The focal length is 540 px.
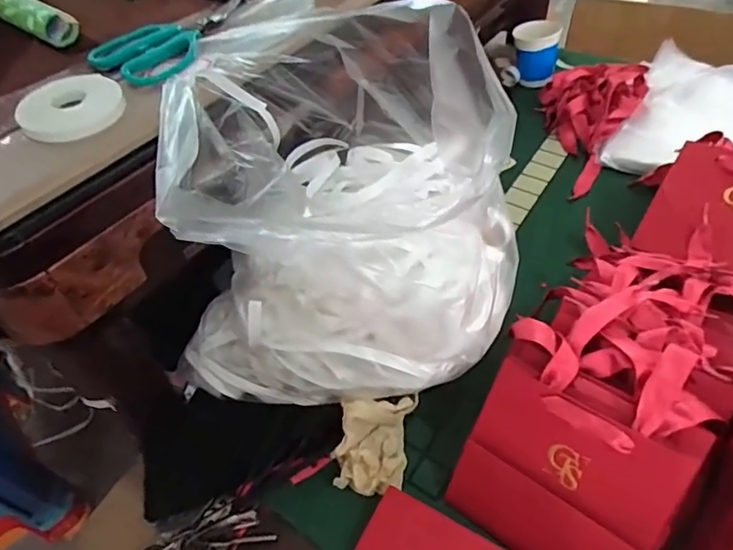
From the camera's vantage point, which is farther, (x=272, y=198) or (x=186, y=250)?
(x=186, y=250)

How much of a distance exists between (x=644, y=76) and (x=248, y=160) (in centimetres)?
67.2

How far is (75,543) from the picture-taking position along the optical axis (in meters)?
0.929

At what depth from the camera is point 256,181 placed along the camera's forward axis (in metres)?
0.390

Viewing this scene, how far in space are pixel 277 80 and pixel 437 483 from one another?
0.375 metres

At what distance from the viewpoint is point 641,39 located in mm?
1206

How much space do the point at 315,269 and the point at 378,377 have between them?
11.7 centimetres

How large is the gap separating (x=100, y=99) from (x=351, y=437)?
1.088ft

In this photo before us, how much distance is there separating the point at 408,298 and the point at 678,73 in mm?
639

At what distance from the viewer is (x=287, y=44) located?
43.8 centimetres

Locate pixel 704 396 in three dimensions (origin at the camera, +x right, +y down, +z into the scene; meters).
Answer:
(0.249, 0.089, 0.397)

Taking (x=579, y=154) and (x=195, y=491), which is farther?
(x=579, y=154)

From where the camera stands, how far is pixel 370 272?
0.383m

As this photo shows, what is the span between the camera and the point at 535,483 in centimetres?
41.3

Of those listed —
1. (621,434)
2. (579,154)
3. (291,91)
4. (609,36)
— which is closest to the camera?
(621,434)

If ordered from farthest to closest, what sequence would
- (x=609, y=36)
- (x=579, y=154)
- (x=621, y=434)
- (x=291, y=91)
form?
(x=609, y=36) > (x=579, y=154) > (x=291, y=91) > (x=621, y=434)

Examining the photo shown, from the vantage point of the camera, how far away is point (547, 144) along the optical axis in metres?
0.743

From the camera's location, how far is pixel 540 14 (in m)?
0.889

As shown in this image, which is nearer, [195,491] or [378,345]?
[378,345]

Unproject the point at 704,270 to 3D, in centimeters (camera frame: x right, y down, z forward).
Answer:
(31.1, -0.4, 49.2)

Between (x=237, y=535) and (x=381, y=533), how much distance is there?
0.121 m

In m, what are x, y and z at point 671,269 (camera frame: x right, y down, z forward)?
(0.282, -0.006, 0.494)

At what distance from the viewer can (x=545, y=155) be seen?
0.729 metres
